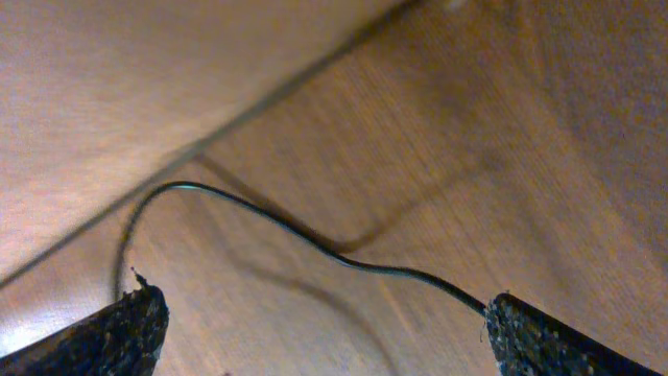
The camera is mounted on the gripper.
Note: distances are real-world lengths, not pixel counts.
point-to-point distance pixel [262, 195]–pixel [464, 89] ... 10 cm
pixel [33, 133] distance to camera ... 10 cm
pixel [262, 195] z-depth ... 16 cm
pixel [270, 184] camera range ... 16 cm
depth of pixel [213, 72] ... 13 cm
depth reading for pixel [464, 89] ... 14 cm
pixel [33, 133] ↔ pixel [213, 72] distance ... 6 cm
